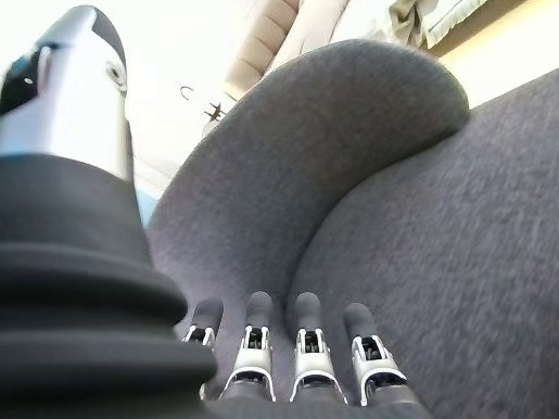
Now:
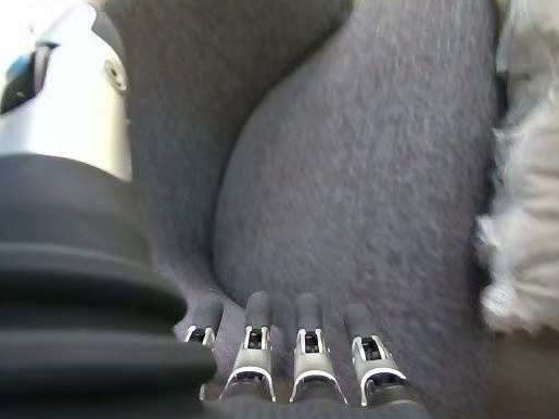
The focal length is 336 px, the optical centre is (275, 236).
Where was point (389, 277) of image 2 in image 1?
[479, 363]
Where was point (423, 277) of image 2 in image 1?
[518, 371]
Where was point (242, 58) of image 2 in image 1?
[357, 144]
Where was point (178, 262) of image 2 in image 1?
hidden
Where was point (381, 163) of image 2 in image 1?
[483, 255]
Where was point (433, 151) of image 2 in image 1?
[539, 254]
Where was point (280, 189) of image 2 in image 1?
[372, 258]
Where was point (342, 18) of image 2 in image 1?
[458, 127]
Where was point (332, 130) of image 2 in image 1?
[435, 217]
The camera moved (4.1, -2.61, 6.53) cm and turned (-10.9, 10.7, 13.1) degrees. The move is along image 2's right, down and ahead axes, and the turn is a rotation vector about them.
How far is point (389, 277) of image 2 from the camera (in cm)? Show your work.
Match in image 1: (479, 363)
Lens distortion: too large to triangulate
Depth ≈ 34.0 cm
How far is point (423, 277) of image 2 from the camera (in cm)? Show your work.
Match in image 1: (518, 371)
Lens distortion: too large to triangulate
Depth ≈ 32.4 cm
